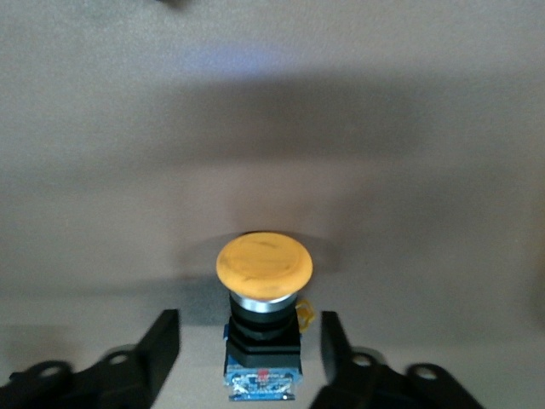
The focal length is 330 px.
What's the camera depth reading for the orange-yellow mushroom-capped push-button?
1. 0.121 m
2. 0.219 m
1
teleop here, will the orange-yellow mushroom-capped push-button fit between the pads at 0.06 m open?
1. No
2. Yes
2
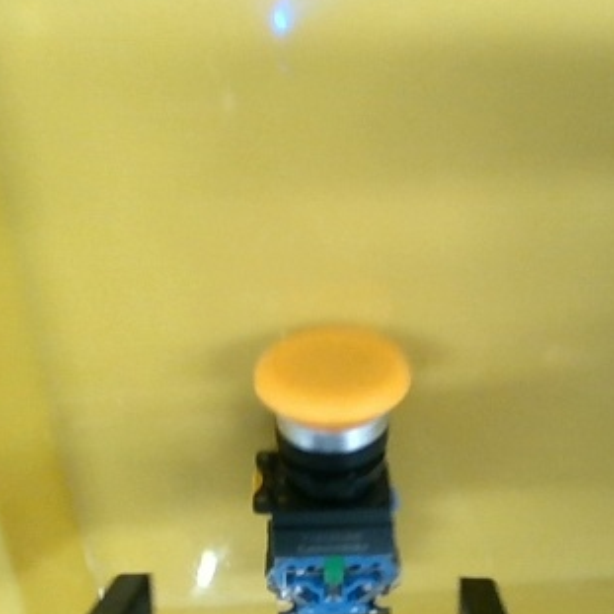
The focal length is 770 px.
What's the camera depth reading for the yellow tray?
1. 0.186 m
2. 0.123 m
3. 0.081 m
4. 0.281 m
1
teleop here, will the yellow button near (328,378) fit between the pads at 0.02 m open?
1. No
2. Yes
1
